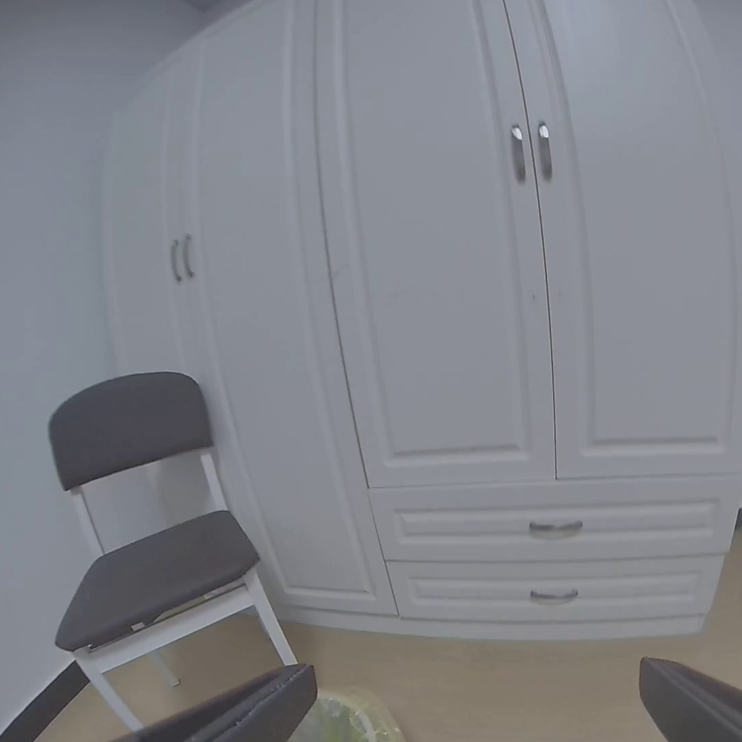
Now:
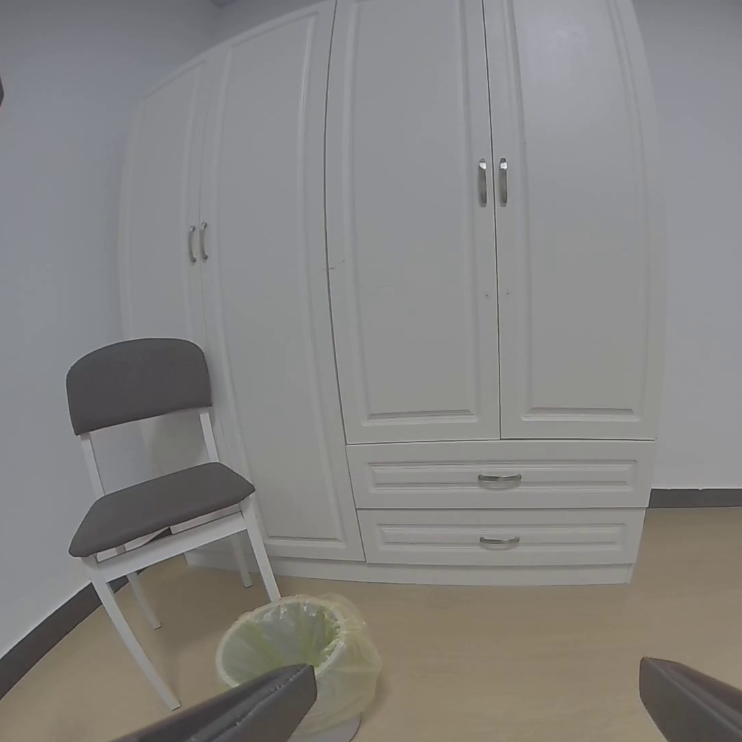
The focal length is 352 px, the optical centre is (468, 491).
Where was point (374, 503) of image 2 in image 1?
[404, 553]
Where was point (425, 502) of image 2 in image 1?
[464, 553]
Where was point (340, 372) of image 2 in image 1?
[355, 402]
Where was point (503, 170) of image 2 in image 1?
[544, 137]
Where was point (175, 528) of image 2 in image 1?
[171, 613]
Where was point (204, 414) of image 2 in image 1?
[205, 456]
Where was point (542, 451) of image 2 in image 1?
[607, 492]
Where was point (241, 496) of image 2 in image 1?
[244, 568]
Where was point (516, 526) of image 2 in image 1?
[573, 577]
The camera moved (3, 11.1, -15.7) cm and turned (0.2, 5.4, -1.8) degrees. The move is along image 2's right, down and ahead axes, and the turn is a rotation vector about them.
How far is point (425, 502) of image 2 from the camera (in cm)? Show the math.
Match in image 1: (464, 553)
Lens distortion: small
Without the rotation = (464, 553) rotated by (-0.2, -5.4, 1.8) degrees = (429, 554)
Shift in y = 554 - 502 = 52 px
Pixels from centre = 554 - 491 = 63 px
Depth = (focal length × move down - pixels from centre × move ahead) / shift = (352 × 11.1 - 63 × (-15.7)) / 52 = (3907.2 - (-989.1)) / 52 = 4896.3 / 52 = 94.2 cm
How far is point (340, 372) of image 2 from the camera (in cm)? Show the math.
Match in image 1: (355, 402)
Lens distortion: too large to triangulate
Estimated depth ≈ 82.0 cm
